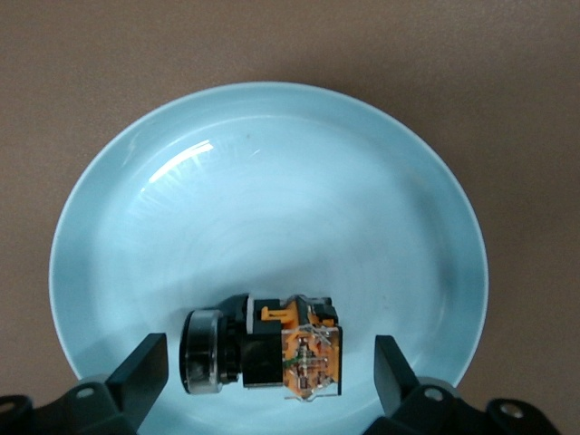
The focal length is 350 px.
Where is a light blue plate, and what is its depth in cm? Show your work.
Pixel: (272, 181)
Opposite edges: (51, 258), (486, 258)
Apparent span = 486 - 51 = 435 px
Real span ~ 17.8 cm
Depth = focal length * real span / apparent span = 350 * 17.8 / 435 = 14.3 cm
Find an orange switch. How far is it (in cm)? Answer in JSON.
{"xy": [272, 352], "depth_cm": 14.2}
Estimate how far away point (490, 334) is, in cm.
17.8
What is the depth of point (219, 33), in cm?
14.1
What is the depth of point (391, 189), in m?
0.151
